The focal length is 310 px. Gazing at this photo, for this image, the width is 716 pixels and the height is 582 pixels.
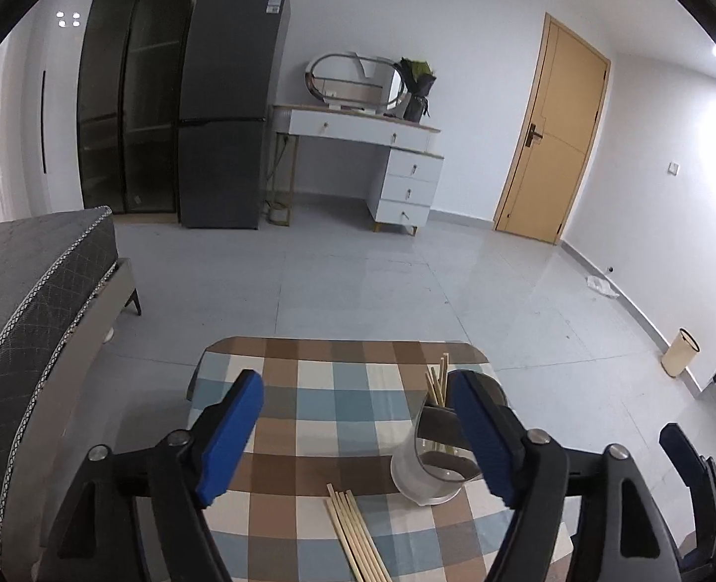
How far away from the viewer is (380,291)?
1.403 m

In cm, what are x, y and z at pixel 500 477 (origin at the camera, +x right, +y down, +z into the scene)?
(3.7, 4.8, 6.3)

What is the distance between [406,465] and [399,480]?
0.043 m

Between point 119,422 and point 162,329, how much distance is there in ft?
1.330

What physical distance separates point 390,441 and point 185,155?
1632mm

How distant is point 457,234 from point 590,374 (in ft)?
4.656

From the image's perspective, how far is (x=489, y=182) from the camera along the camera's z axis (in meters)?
2.261

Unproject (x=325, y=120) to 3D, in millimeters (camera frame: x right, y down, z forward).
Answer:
(-165, -886, 1415)

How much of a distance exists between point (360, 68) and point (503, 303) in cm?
168.7

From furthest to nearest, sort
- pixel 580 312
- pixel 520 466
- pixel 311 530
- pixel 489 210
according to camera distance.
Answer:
1. pixel 489 210
2. pixel 580 312
3. pixel 311 530
4. pixel 520 466

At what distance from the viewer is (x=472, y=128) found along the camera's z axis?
1968 mm

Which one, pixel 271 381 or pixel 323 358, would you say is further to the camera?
pixel 323 358

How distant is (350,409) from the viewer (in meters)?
0.476

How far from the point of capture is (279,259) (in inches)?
58.32

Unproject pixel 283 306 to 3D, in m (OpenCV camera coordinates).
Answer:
(-0.298, 0.060, 1.199)

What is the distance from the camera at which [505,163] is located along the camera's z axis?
2.169 meters

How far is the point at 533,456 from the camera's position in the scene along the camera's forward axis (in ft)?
0.198

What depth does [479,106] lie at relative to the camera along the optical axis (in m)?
1.861

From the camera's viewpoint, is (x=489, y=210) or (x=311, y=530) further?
(x=489, y=210)

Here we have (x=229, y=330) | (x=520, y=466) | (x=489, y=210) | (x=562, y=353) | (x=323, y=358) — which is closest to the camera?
(x=520, y=466)

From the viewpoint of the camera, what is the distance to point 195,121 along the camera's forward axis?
1241 mm

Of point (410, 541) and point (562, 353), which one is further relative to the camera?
point (562, 353)

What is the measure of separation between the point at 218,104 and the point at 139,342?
1.176 meters
